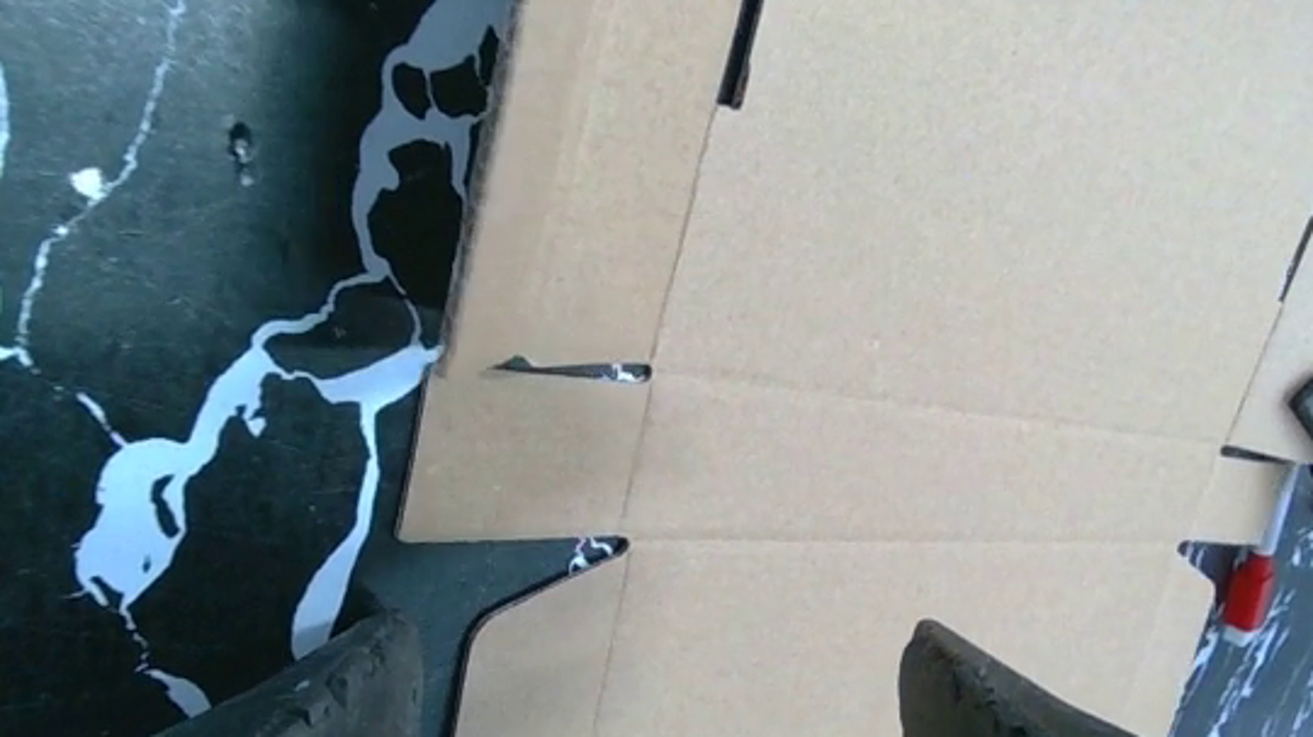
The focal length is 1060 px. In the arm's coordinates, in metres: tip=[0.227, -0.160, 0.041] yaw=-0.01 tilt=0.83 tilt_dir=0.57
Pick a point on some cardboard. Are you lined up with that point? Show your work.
Cardboard: pixel (937, 261)
Spot straight below the gripper: (547, 560)
Offset right in the picture ~ 0.085 m
Offset up in the picture ~ 0.036 m
Picture right, in the arm's axes = (cos(yaw), sin(yaw)) = (cos(-0.01), sin(-0.01)) = (1.000, -0.010)
Picture up, in the arm's axes = (-sin(yaw), cos(yaw)) = (0.010, 1.000)
Move = offset right * picture right + offset up * picture up = 0.085 * (1.000, -0.010) + 0.036 * (0.010, 1.000) = (0.085, 0.035) m
New position = tip + move = (0.227, -0.160) + (0.085, 0.035) = (0.312, -0.125) m
Length of the move = sqrt(0.085**2 + 0.035**2) = 0.092 m
Lined up (within 0.02 m)? 0.092 >= 0.02, so no
